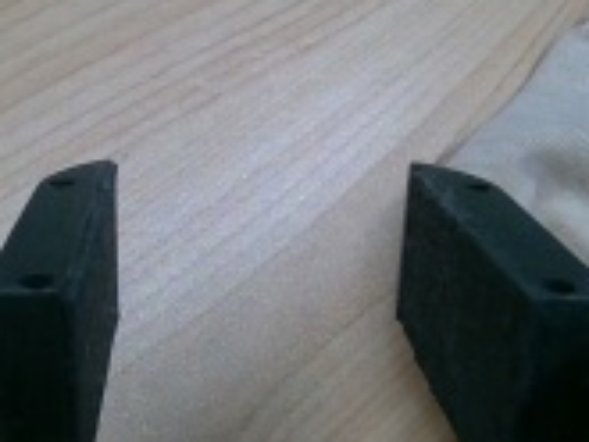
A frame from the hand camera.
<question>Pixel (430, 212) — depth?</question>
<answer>About 10.2 cm.</answer>
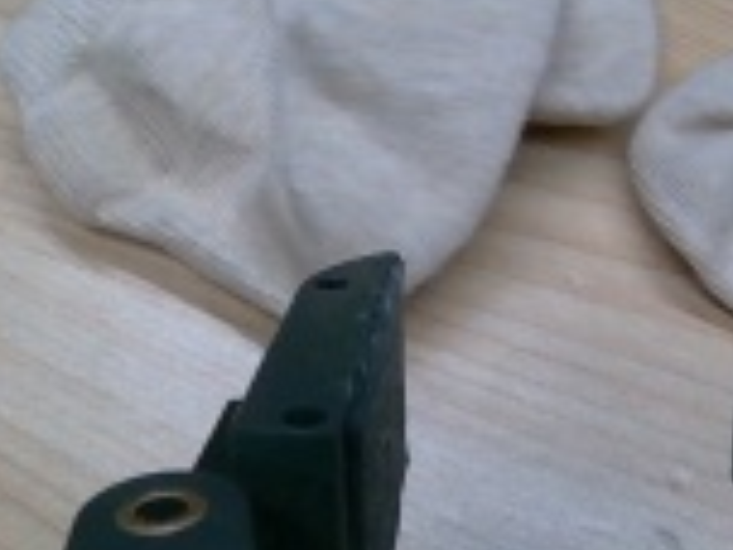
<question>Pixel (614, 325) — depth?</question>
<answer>About 14.7 cm.</answer>
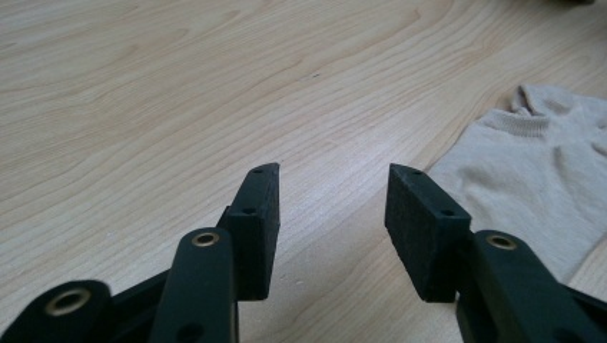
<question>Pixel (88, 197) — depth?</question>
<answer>About 16.3 cm.</answer>
